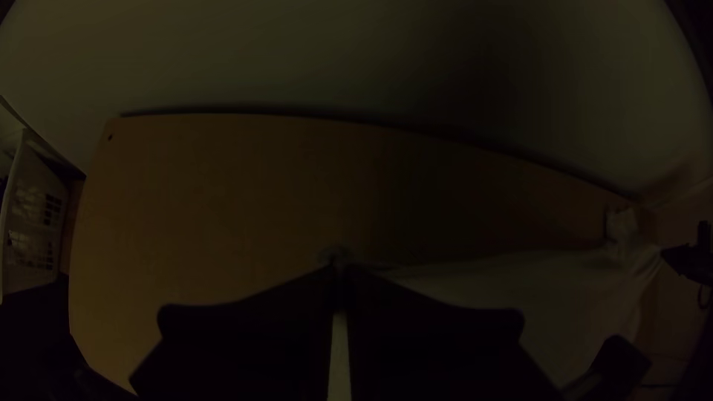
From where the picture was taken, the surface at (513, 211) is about 219 mm away.
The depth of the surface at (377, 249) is 197 mm.
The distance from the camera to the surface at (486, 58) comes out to 158 mm.
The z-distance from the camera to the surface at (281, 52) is 176 mm.
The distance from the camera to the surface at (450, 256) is 200 mm.
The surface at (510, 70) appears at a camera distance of 161 mm.
